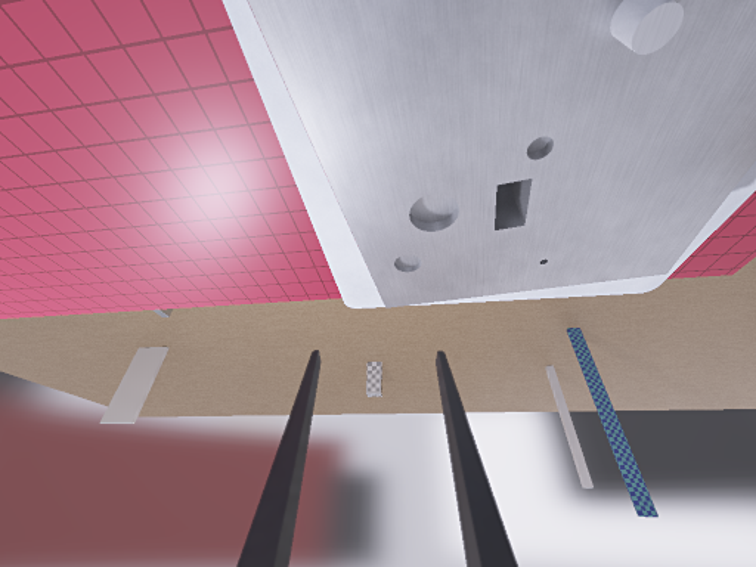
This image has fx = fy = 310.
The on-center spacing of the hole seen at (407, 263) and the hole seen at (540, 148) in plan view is 10 cm.
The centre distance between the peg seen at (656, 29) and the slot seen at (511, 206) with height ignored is 8 cm.
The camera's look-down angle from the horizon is 37 deg.
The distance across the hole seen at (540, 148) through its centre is 1 cm.
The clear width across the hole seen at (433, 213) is 3 cm.
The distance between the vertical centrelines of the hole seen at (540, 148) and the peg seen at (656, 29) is 5 cm.
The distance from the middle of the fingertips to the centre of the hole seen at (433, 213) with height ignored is 3 cm.
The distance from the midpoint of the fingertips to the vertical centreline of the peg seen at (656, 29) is 11 cm.
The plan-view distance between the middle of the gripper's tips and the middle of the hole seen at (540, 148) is 8 cm.
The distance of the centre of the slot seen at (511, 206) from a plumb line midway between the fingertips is 7 cm.
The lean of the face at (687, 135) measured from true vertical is 90 deg.
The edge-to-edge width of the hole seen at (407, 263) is 2 cm.
